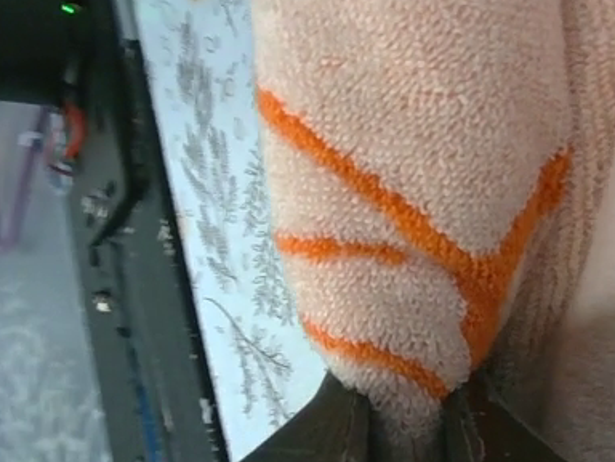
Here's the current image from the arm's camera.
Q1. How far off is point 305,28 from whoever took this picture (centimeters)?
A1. Around 10.3 cm.

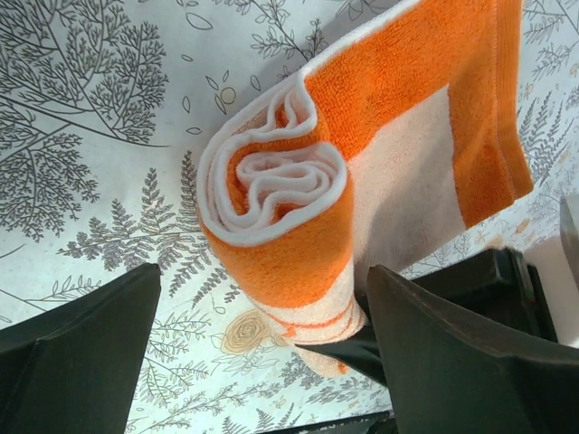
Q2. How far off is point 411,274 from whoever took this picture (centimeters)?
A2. Around 35.1 cm.

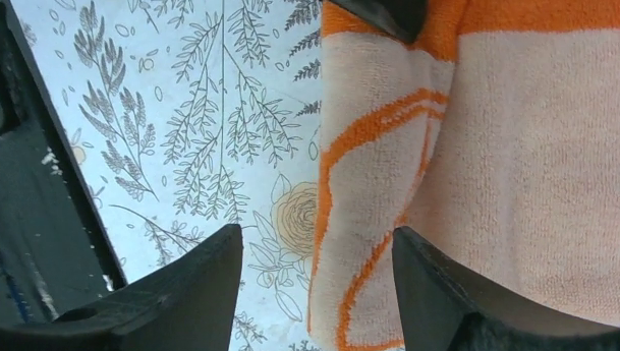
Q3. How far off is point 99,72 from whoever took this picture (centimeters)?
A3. Around 24.6 cm.

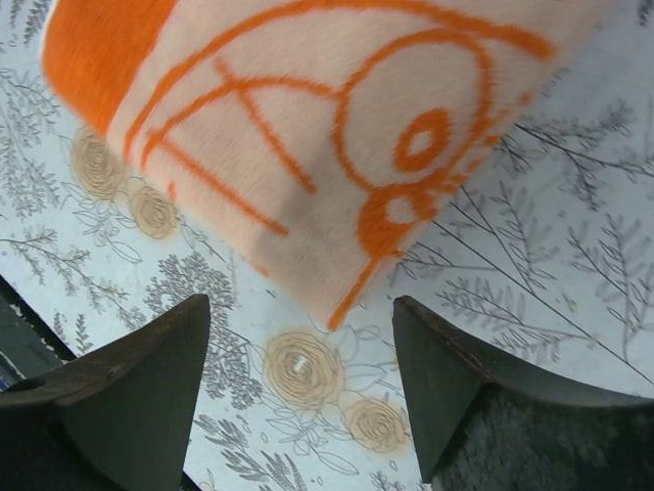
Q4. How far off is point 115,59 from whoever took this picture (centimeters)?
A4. Around 18.5 cm.

